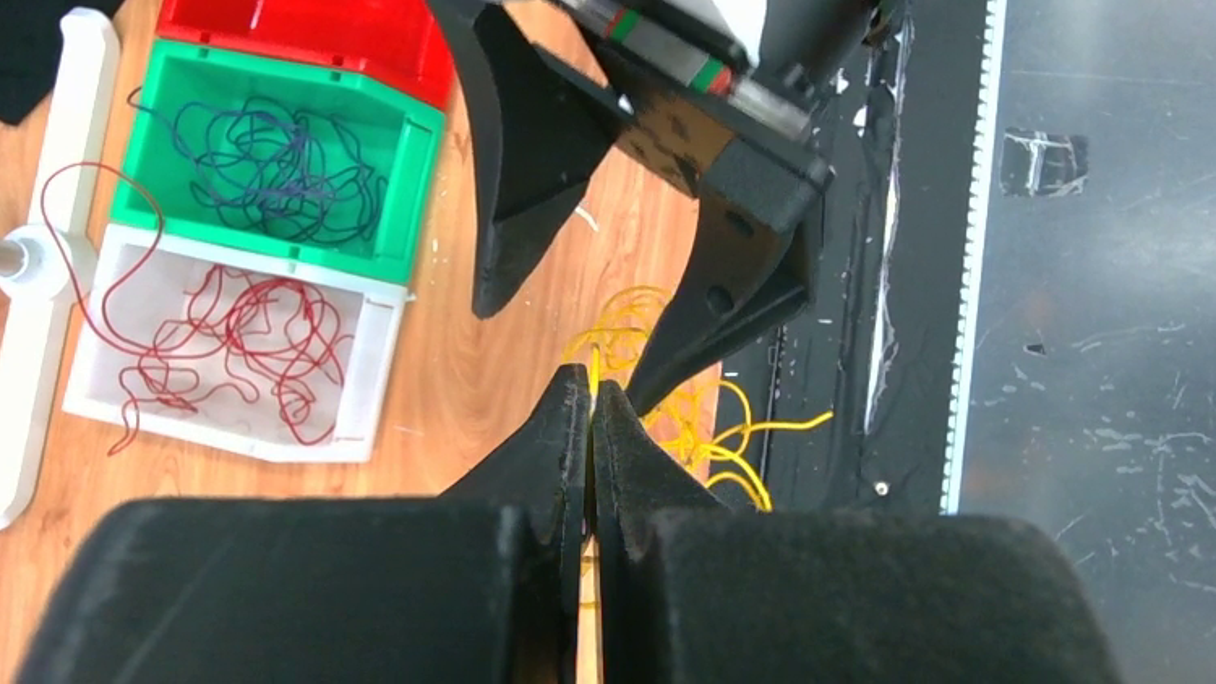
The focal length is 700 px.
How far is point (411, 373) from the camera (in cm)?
49.6
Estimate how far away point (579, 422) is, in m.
0.113
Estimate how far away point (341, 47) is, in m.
0.511
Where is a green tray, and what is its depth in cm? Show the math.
Location: (195, 75)
Edge pixels: (135, 126), (426, 189)
Apparent size = √((426 − 135)² + (189 − 126)²) = 298 px
Physical size ≈ 18.2 cm
Depth = focal length × physical size ÷ apparent size = 700 × 18.2 ÷ 298 = 42.8 cm
